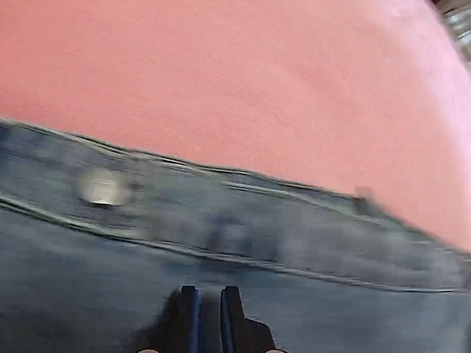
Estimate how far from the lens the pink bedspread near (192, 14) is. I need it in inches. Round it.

7 in.

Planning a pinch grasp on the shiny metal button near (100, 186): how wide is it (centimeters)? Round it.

2 cm.

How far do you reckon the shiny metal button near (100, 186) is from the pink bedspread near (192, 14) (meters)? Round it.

0.13 m.

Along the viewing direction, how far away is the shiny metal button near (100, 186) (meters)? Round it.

0.10 m.

